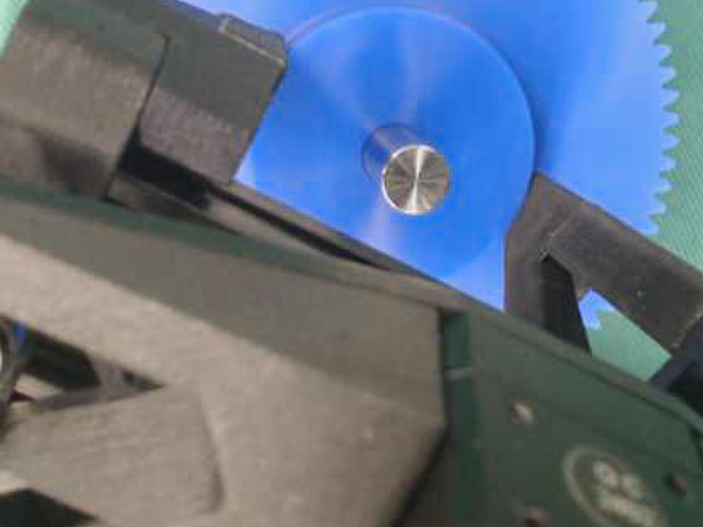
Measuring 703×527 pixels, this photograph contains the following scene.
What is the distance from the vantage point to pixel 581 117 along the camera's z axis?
173mm

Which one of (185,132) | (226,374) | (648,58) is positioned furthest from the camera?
(648,58)

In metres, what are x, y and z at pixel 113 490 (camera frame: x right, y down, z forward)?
(-0.020, 0.019, 0.094)

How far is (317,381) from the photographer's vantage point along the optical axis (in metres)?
0.089

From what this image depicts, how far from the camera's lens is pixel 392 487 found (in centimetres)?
8.9

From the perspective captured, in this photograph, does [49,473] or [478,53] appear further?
[478,53]

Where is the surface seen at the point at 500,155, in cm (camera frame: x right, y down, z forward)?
(2.4, -1.7, 17.2)

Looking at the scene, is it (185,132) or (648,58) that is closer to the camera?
(185,132)

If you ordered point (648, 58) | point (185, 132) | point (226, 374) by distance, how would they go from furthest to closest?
point (648, 58) → point (185, 132) → point (226, 374)

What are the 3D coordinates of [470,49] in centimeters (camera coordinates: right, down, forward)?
(1.8, -3.3, 16.7)

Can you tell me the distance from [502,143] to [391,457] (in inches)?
3.60

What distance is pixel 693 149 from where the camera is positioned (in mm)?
249

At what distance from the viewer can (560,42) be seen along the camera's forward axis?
16.9cm

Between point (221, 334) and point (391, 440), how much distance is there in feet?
0.053

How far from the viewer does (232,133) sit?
0.125 meters

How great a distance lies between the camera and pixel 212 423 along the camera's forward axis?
0.091 meters

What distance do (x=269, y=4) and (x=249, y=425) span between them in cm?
9.5

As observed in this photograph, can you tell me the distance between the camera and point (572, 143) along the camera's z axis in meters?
0.174

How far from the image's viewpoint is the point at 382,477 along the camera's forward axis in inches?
3.51

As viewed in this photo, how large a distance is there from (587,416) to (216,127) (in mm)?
53
